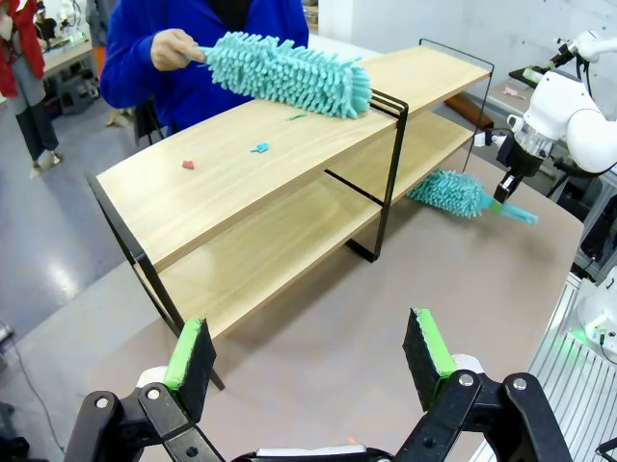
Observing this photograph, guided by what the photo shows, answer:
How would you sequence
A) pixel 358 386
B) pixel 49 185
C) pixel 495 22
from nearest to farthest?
pixel 358 386 → pixel 49 185 → pixel 495 22

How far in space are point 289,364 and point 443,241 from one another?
0.454 m

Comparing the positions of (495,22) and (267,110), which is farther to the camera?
(495,22)

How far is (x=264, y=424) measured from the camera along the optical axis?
51.2 cm

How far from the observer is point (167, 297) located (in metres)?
0.335

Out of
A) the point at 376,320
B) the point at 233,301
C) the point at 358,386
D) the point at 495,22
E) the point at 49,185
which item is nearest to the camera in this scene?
the point at 233,301

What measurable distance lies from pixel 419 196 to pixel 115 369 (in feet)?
2.588

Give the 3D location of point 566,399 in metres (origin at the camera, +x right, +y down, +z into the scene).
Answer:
(0.634, 0.403, 0.621)

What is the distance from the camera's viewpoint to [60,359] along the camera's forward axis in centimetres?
137.5

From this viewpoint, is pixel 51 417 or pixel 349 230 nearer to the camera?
pixel 349 230

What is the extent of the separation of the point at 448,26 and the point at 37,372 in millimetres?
4198

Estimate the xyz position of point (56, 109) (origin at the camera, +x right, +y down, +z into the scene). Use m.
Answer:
(-2.990, -1.508, 3.192)

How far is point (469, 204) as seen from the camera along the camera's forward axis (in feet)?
2.478

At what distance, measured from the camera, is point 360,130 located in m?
0.461

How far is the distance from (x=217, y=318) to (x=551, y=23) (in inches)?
139.90

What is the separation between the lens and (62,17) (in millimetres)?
2928

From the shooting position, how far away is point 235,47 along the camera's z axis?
1.582ft

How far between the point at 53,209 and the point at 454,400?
285.3 centimetres

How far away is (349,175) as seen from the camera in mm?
685

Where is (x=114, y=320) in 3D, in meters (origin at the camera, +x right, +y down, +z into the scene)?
(-0.976, 0.423, 1.540)

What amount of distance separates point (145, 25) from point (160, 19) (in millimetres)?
39

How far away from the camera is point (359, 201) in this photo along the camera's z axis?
63.6cm
